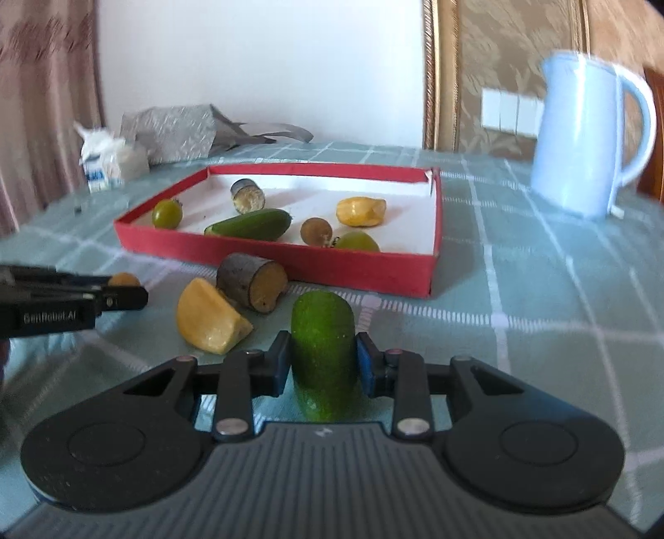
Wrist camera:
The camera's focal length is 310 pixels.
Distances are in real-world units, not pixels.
The vector from the spot at (104, 294) to the spot at (532, 310) has a length of 294 mm.
The spot at (532, 310) sits 186 mm from the camera.
The estimated distance from the spot at (484, 98) to the spot at (466, 219) is 441 mm.
The spot at (466, 219) sits 308 mm from the camera.
From the lens, the spot at (104, 294) is about 161 mm away.
The distance between the camera and the spot at (463, 178) comes out to 425 mm.
Measured from the camera, the farther of the spot at (110, 425) and the spot at (374, 138) is the spot at (374, 138).
The distance from the camera to the spot at (484, 98) is 542 mm.
